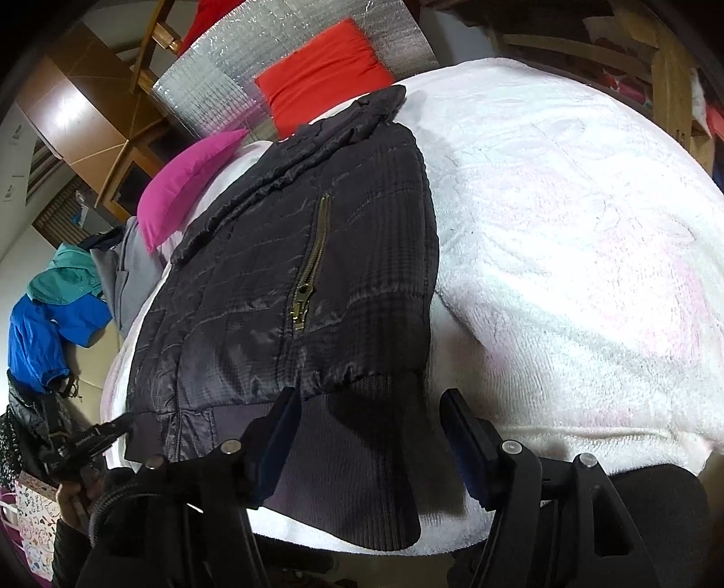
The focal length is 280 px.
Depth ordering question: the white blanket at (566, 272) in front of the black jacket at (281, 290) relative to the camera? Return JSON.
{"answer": true}

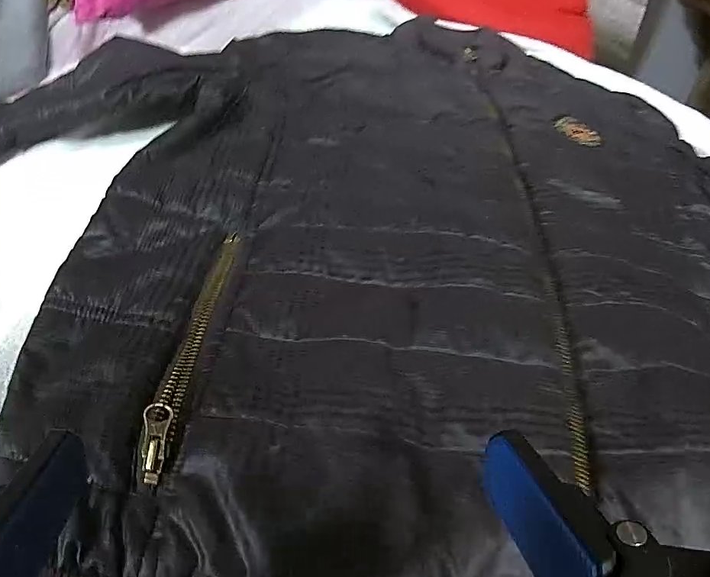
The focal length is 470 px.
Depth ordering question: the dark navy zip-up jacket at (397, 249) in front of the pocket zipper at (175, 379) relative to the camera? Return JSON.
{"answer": false}

